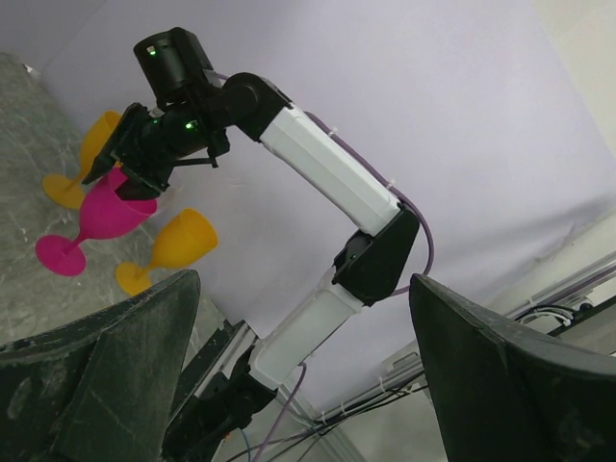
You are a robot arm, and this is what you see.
The spot at column 437, row 70 lies at roughly 72.7cm from the camera.
The spot at column 68, row 130 lies at roughly 76.6cm from the camera.
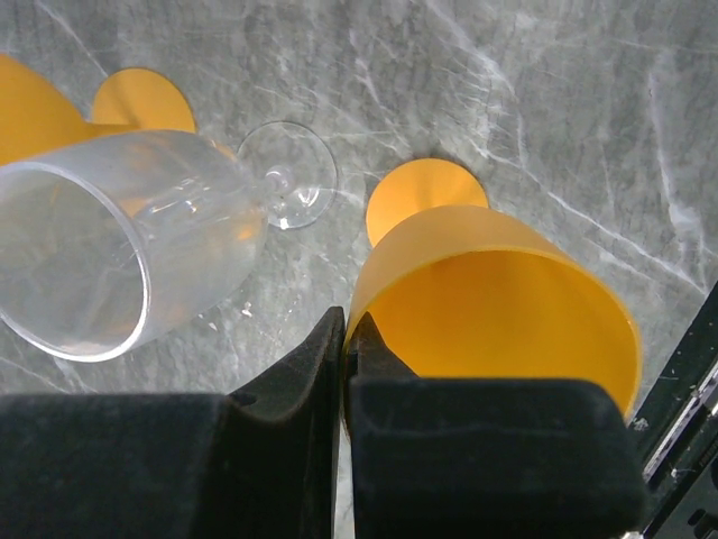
The spot at column 290, row 124 lies at roughly 27.1cm from the camera.
The spot at column 279, row 318 lies at roughly 31.8cm from the camera.
